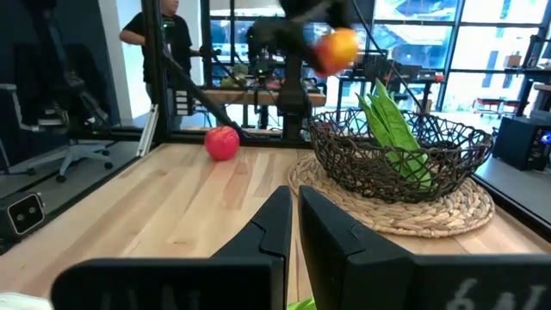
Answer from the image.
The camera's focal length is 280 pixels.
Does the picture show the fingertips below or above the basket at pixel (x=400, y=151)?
In the picture, the fingertips are below the basket at pixel (x=400, y=151).

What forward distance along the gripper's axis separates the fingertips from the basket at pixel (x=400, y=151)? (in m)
In the gripper's forward direction, the gap from the tips to the basket at pixel (x=400, y=151) measures 0.275 m.

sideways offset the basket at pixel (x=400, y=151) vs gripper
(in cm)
To line the gripper up with the basket at pixel (x=400, y=151), it needs to move 16.2 cm to the right.

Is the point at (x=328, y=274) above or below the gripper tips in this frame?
The point at (x=328, y=274) appears below the gripper tips in the frame.

